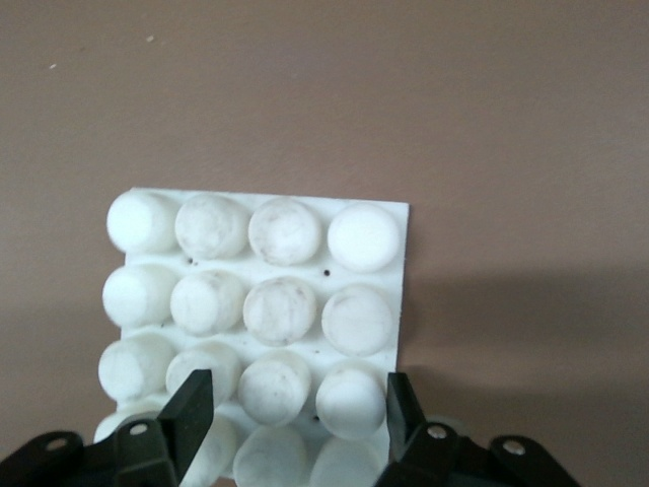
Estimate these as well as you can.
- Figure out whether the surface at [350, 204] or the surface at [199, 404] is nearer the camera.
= surface at [199, 404]
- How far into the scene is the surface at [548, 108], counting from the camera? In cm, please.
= 16
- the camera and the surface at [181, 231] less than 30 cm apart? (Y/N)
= Y.
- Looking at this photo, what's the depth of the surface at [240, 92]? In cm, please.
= 18
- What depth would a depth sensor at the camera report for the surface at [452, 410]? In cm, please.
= 16
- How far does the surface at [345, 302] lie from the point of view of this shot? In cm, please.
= 15
